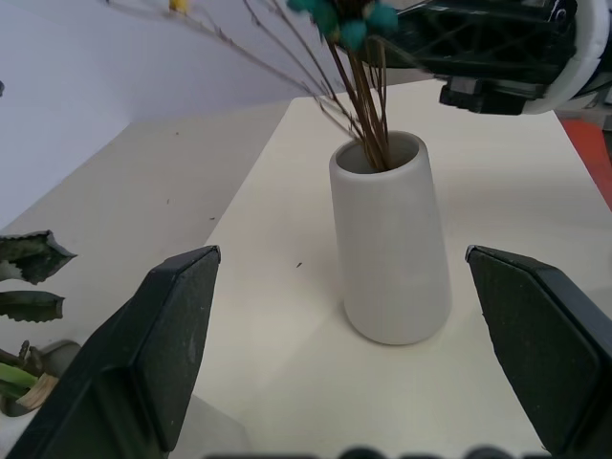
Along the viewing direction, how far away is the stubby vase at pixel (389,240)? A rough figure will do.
22 cm
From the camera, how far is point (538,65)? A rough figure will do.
15 cm
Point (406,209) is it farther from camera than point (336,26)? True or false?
True
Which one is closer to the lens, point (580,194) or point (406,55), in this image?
Point (406,55)
